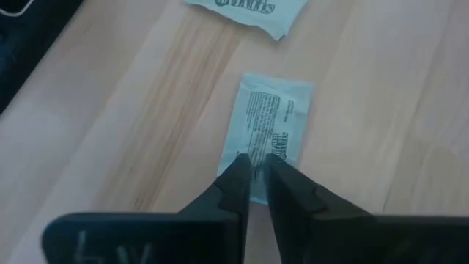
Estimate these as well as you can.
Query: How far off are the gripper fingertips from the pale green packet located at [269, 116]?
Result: About 2.8 cm from the pale green packet located at [269, 116].
